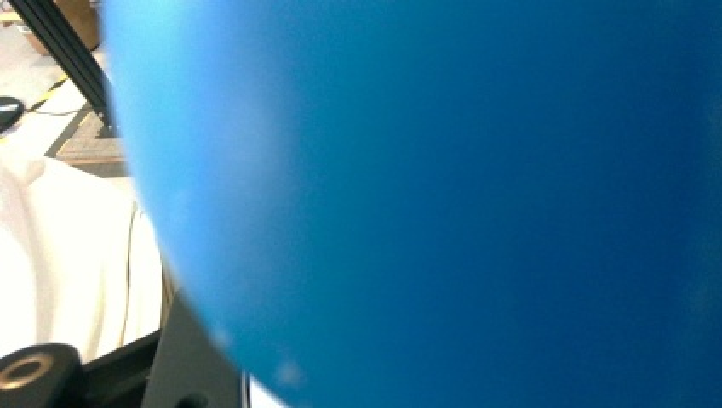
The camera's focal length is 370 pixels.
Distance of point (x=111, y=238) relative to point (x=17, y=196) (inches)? 2.8
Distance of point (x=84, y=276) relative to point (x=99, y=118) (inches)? 54.8
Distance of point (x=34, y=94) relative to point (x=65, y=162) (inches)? 20.9
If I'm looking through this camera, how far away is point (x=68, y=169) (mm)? 345
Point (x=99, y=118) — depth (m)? 1.389
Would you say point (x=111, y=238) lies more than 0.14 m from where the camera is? yep
